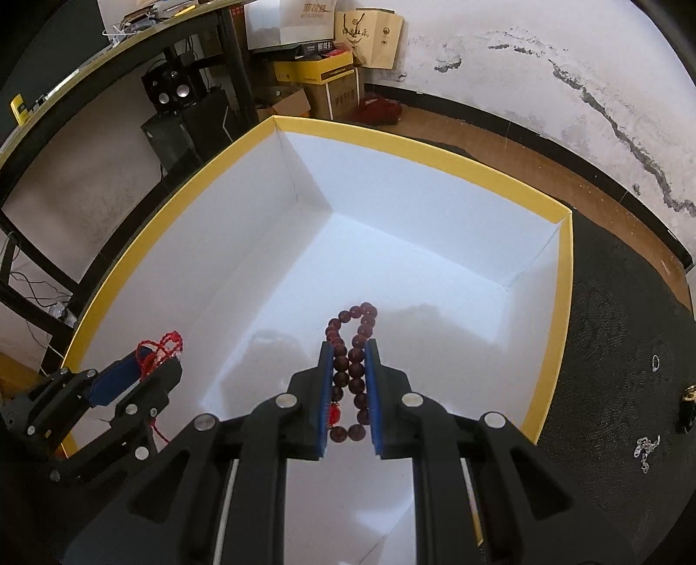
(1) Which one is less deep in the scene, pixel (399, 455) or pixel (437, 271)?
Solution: pixel (399, 455)
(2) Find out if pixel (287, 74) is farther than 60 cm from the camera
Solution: yes
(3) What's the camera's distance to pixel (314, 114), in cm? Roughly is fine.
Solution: 101
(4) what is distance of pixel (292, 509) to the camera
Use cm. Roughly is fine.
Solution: 14
